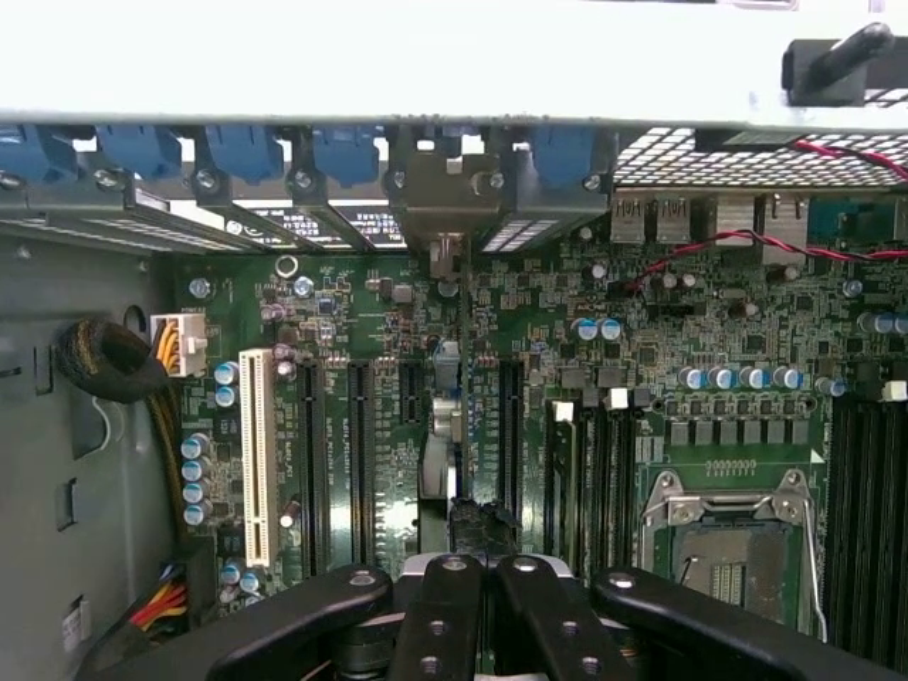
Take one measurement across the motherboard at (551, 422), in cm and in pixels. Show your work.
Real size ≈ 27.5 cm
Endpoints: (183, 408), (832, 434)
Size in the image = sqrt((832 - 183)^2 + (434 - 408)^2) = 650 px
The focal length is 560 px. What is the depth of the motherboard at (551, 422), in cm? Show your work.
Distance = focal length * real size / size in the image = 560 * 27.5 / 650 = 23.7 cm
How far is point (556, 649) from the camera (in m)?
0.070
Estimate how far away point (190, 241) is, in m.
0.183
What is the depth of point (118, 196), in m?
0.117
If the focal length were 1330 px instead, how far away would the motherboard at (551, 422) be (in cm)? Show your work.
Distance = focal length * real size / size in the image = 1330 * 27.5 / 650 = 56.3 cm
